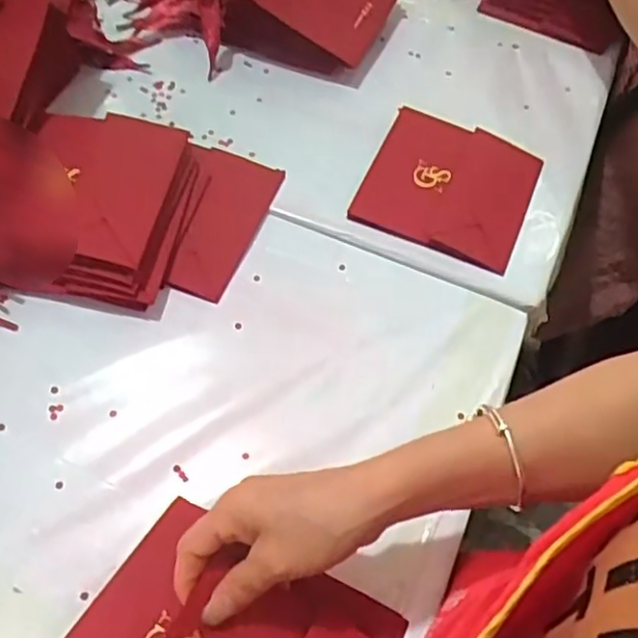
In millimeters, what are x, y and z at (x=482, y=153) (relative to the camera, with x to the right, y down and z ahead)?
(149, -151, 610)

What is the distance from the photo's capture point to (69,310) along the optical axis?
0.520 metres

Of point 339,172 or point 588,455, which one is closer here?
point 588,455

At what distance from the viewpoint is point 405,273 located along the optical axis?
0.562m

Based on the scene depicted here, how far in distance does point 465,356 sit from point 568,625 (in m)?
0.333

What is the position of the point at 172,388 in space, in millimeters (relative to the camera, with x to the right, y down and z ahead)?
(-108, 51, 491)

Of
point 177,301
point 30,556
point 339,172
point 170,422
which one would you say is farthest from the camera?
point 339,172

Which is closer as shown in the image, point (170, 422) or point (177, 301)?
point (170, 422)

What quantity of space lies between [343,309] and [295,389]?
81 mm

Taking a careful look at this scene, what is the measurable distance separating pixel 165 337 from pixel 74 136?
0.615 feet

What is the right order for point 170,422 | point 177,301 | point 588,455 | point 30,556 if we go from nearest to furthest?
point 588,455 < point 30,556 < point 170,422 < point 177,301

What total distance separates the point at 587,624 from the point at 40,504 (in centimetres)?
37.2

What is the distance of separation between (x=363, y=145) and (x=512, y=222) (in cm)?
15.6

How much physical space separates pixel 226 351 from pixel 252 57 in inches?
12.92

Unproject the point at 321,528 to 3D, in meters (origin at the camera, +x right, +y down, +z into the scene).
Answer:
(0.001, 0.107, 0.342)

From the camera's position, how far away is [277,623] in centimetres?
37.9

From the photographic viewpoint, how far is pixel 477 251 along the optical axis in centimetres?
55.9

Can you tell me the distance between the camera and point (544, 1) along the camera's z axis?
0.707m

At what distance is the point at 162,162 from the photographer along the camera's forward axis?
54.5cm

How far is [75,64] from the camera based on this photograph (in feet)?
1.988

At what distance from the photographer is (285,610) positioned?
38.6cm

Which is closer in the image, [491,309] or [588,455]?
[588,455]

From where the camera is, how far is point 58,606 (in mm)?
417
